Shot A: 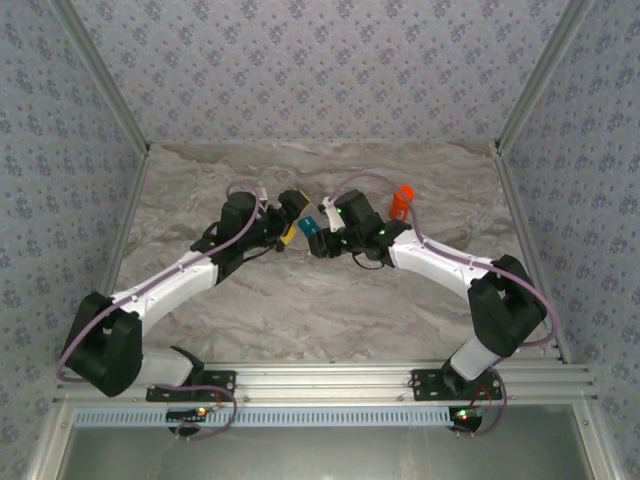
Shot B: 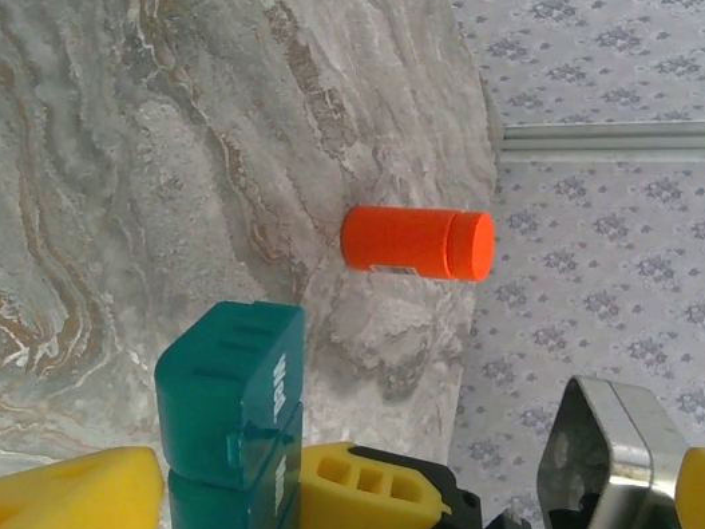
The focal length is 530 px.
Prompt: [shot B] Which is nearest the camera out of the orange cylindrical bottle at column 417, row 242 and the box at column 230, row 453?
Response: the box

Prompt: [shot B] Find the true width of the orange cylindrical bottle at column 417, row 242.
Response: approx. 0.049 m

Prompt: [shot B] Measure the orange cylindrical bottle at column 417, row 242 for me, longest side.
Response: approx. 0.119 m

